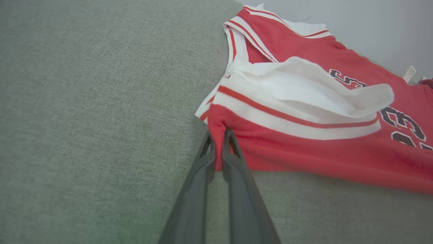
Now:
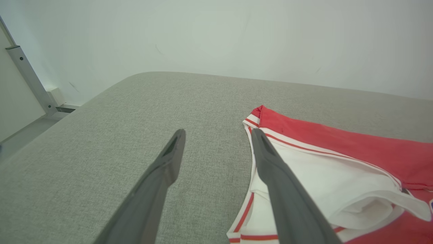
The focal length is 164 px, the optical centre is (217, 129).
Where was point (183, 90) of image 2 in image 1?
out of view
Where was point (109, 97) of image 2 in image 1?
out of view
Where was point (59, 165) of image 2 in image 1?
out of view
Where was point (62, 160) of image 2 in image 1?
out of view
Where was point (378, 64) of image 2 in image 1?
[363, 27]
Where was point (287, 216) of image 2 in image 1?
on the gripper
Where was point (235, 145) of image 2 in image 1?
[212, 52]
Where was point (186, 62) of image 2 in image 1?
out of view
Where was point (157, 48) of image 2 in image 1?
out of view
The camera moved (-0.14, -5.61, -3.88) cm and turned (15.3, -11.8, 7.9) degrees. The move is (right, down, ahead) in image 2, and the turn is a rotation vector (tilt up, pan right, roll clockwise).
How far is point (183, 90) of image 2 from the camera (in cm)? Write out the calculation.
Same point in image 1: out of view, so can't triangulate
Depth ≈ 35.1 cm
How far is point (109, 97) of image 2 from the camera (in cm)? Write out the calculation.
Same point in image 1: out of view, so can't triangulate
Depth ≈ 34.1 cm
